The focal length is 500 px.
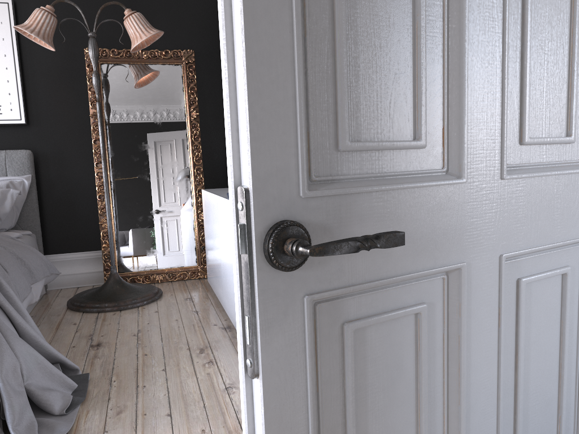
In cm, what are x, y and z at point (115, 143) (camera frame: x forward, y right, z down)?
(464, -161, -77)

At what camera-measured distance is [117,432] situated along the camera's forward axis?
2.13 meters

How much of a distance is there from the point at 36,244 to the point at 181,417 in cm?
282

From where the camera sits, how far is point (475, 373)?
104cm

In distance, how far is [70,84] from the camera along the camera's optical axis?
456 cm

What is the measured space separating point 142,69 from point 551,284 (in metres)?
4.33

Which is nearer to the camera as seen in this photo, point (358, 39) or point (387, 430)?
point (358, 39)

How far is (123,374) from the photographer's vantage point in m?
2.71

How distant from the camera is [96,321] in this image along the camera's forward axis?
3678 mm

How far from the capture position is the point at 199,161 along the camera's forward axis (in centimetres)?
486

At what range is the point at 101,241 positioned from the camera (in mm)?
4625

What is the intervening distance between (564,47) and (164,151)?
4.07 metres

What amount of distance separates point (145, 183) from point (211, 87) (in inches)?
45.2

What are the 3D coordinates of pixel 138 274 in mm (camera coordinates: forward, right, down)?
(4704, -1419, 450)

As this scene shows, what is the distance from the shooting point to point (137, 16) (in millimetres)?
3979

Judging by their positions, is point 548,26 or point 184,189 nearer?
point 548,26

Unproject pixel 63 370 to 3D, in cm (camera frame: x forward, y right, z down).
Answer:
(272, -123, 78)

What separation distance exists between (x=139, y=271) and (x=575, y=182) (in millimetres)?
4147

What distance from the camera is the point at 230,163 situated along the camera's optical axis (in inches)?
29.3

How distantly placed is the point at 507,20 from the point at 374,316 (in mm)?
635

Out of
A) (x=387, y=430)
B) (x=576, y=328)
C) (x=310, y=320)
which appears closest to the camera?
(x=310, y=320)

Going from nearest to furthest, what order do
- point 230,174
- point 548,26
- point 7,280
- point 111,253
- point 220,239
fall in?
point 230,174 < point 548,26 < point 7,280 < point 220,239 < point 111,253

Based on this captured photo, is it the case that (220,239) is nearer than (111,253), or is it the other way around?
(220,239)
